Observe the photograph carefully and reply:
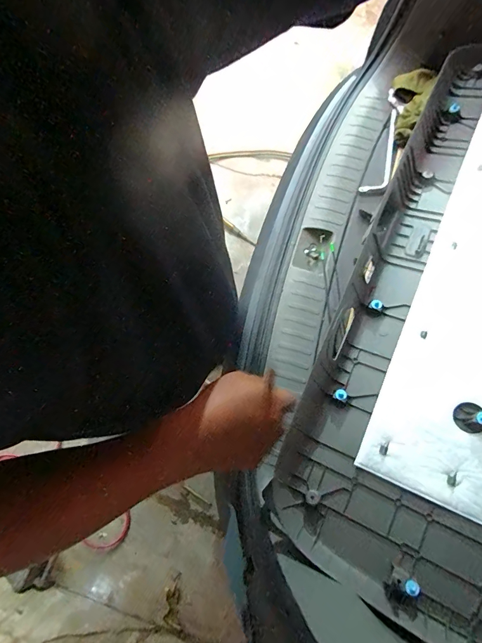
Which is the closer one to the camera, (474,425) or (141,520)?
(474,425)

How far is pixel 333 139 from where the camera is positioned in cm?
96.3

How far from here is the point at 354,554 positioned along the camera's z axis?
564 millimetres

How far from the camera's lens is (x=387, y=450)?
59.4cm

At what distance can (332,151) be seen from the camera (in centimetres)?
95.1

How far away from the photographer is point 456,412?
586 millimetres

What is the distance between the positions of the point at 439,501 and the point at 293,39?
208.9cm

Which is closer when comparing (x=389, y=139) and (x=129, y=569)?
(x=389, y=139)

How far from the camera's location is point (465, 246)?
27.01 inches

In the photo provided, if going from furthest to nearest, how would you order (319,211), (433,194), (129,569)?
1. (129,569)
2. (319,211)
3. (433,194)

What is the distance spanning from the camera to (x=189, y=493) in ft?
4.317

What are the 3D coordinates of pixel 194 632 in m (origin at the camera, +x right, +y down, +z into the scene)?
(-0.150, 0.999, 1.161)

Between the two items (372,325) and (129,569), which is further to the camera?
(129,569)

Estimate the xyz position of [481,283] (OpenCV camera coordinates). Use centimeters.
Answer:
(43.3, -6.9, 65.3)

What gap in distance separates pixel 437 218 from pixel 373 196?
21.9 cm

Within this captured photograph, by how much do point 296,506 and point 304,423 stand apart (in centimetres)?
13.2

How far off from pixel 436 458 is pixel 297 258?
0.550 meters

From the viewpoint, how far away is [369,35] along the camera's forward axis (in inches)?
68.47

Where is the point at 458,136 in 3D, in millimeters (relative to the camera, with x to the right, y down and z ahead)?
(487, -416, 811)

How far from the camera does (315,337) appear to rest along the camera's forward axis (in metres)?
0.847

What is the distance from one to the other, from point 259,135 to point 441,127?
4.321 ft

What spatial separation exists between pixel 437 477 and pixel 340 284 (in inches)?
18.00

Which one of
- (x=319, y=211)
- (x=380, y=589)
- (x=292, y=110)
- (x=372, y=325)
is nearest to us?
(x=380, y=589)
